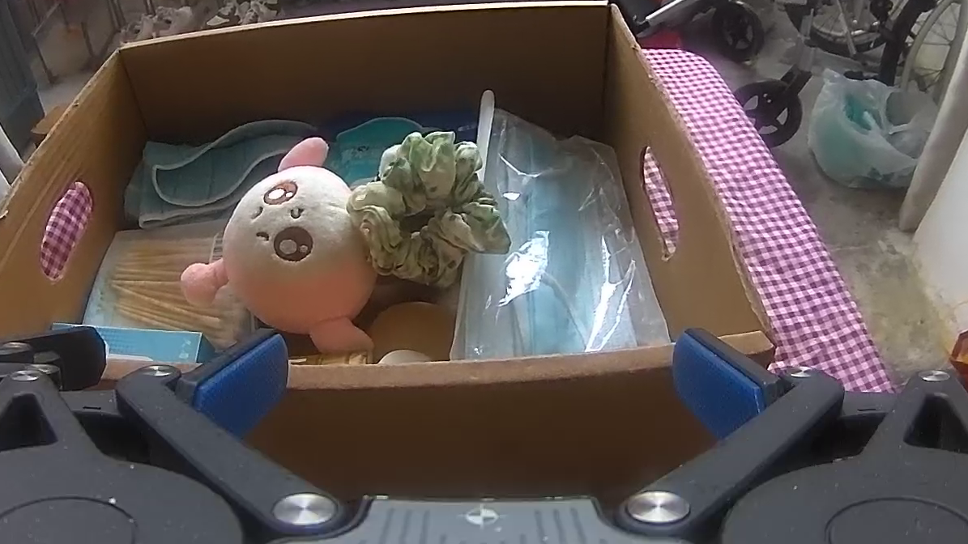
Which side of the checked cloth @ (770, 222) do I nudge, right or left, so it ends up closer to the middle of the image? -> right
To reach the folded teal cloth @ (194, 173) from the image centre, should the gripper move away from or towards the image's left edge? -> towards
